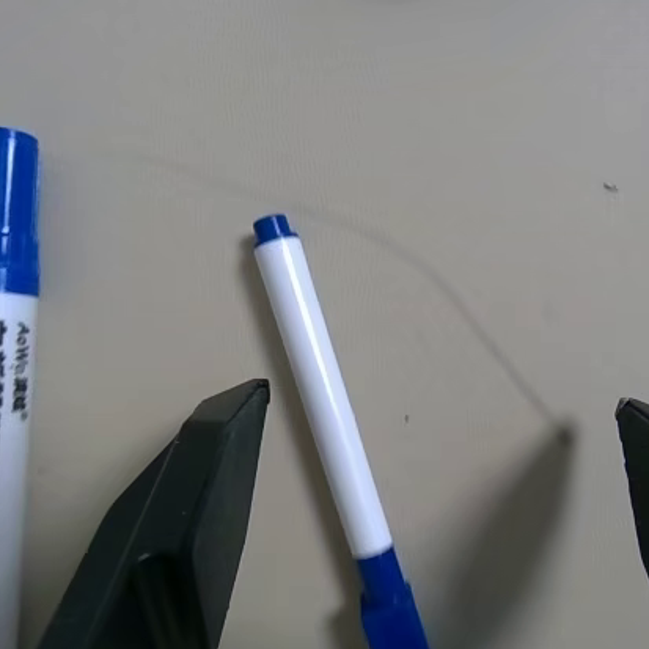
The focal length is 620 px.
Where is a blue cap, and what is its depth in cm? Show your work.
Location: (3, 258)
Edge pixels: (0, 128), (0, 289)
Span in pixels = 289 - 128 = 161 px
Actual span ≈ 3.3 cm
Distance from the camera = focal length · actual span / span in pixels = 620 · 3.3 / 161 = 12.7 cm
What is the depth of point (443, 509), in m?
0.14
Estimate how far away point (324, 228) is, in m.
0.14
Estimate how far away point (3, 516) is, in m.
0.13
